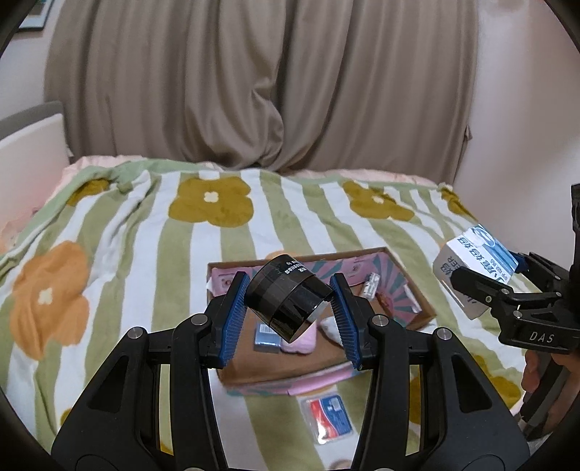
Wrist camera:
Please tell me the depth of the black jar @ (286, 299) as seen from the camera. 0.092m.
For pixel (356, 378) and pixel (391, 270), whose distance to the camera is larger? Pixel (391, 270).
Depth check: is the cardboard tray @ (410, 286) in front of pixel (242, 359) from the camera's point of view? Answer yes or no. No.
